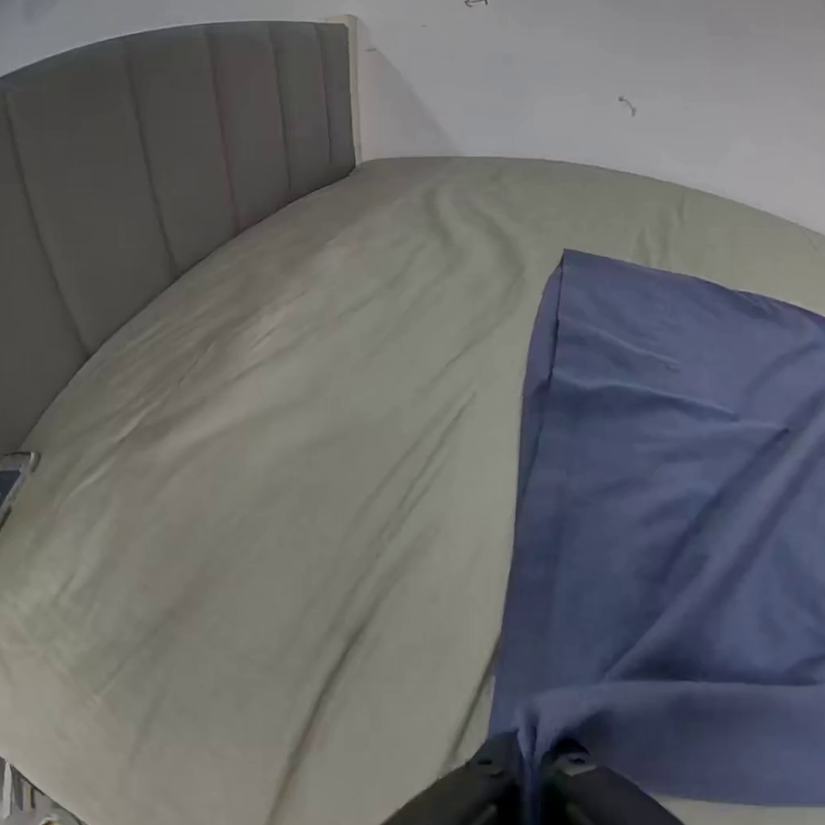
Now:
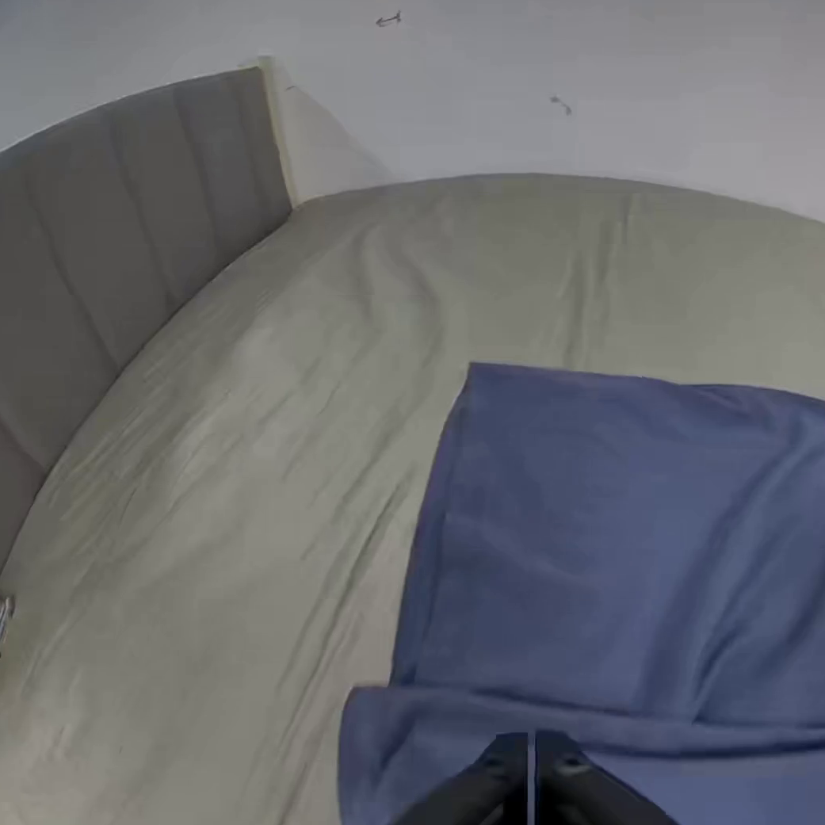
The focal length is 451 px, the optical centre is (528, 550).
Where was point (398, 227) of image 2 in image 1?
[467, 188]
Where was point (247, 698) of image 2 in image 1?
[313, 537]
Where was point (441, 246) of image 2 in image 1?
[512, 206]
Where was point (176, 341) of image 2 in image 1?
[242, 253]
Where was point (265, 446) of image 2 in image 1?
[347, 332]
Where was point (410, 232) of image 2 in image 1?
[481, 193]
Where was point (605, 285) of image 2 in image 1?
[667, 258]
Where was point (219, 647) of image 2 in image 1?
[285, 490]
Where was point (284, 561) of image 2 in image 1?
[366, 420]
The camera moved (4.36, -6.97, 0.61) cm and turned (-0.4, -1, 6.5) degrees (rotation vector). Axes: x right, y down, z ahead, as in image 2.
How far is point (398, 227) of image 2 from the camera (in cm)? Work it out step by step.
Same point in image 1: (467, 188)
Lens distortion: too large to triangulate
Depth by eye ~ 52.1 cm
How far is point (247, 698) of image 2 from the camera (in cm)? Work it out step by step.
Same point in image 1: (313, 537)
Lens distortion: too large to triangulate
Depth by eye ~ 18.8 cm
